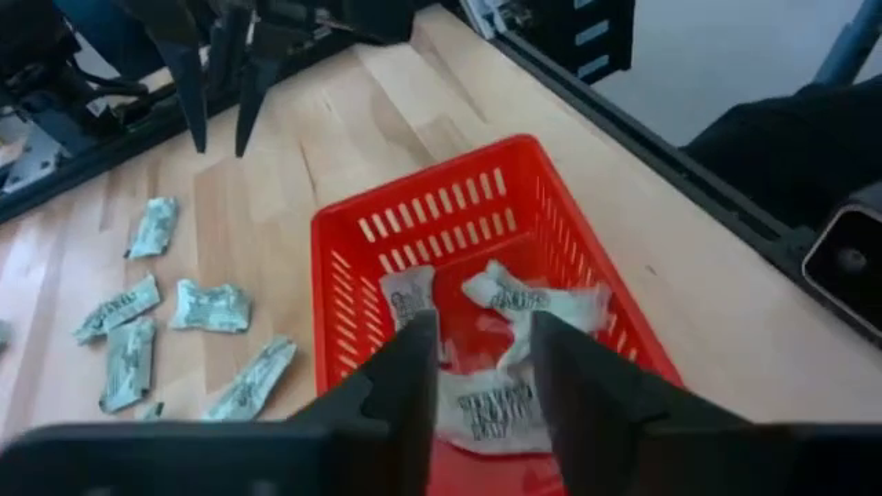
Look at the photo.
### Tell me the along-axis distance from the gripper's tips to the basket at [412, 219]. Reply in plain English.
Around 11.9 cm forward.

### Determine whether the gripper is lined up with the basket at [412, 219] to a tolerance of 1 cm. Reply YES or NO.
NO

